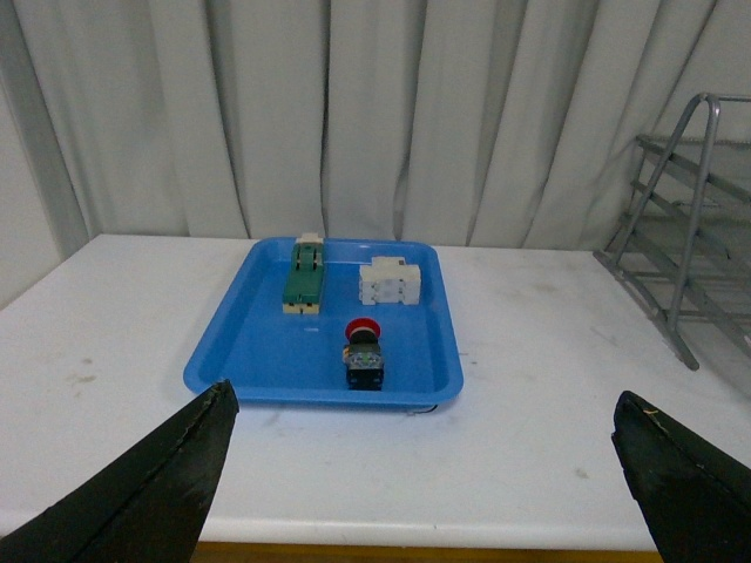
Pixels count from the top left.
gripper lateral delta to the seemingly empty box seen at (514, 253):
No seemingly empty box in view
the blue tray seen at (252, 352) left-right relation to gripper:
Left
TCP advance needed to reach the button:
0.291 m
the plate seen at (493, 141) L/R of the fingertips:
Not in frame
